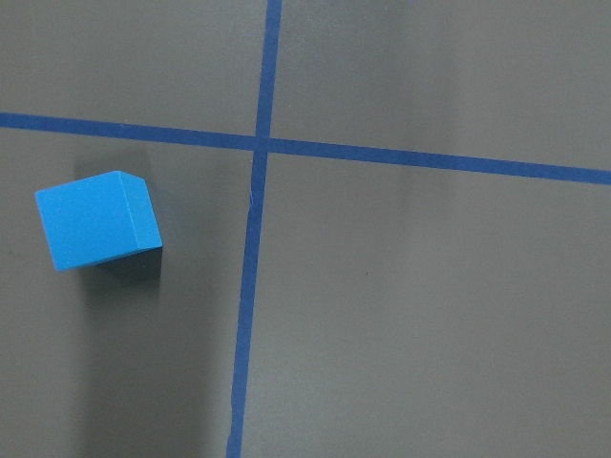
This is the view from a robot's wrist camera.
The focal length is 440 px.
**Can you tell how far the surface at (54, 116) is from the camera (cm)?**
30.3 cm

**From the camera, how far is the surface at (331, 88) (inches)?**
12.3 in

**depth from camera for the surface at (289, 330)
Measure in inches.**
12.3 in

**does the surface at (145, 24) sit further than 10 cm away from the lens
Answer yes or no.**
yes

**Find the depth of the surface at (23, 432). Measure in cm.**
30.2 cm

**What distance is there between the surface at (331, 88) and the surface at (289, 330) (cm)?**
17.5 cm

